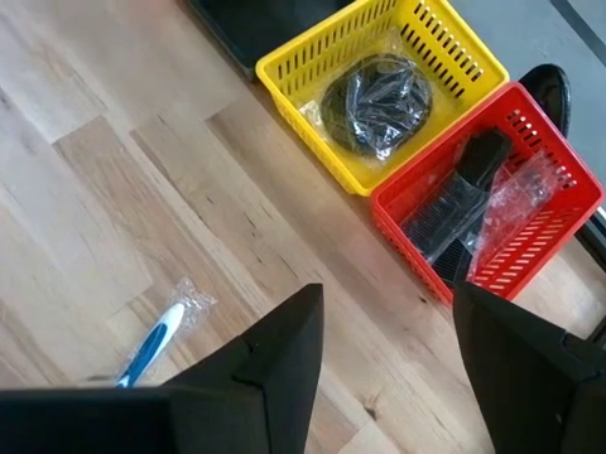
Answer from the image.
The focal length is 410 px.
(1) To shove the toothbrush at (164, 329) toward the middle of the image, which side of it do you press on, right or left?
Solution: left
(2) Someone directly in front of the camera, looking back at it, wants to face the yellow bin at (458, 64). Should they turn left or right?
Solution: left
(3) Would turning the camera right swing it toward or away from the toothbrush at (164, 329)?
Solution: away from
